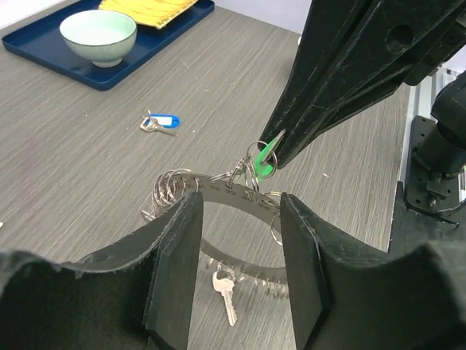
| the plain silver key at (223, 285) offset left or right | 2.1 cm to the left |
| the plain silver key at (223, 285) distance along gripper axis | 2.1 cm |
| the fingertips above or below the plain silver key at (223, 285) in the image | above |
